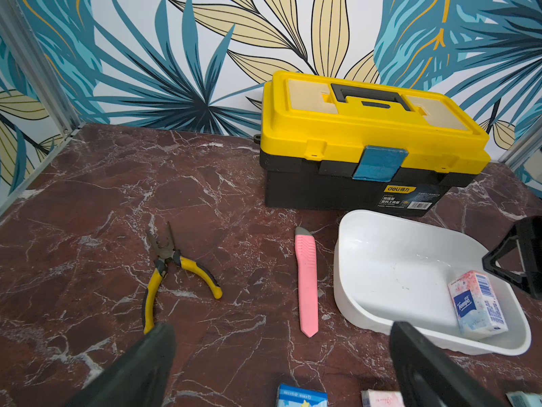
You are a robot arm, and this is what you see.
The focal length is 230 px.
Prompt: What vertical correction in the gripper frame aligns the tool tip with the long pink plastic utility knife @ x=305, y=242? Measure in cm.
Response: down by 13.7 cm

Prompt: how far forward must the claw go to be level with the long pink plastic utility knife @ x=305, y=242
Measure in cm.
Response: 24.7 cm

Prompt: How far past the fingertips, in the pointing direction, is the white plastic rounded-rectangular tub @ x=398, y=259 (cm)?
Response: 24.9 cm

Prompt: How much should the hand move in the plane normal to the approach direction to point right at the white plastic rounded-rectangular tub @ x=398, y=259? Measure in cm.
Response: right by 20.3 cm, down by 17.2 cm

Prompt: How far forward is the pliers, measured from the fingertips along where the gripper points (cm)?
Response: 20.5 cm

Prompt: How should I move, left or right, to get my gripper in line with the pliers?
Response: left

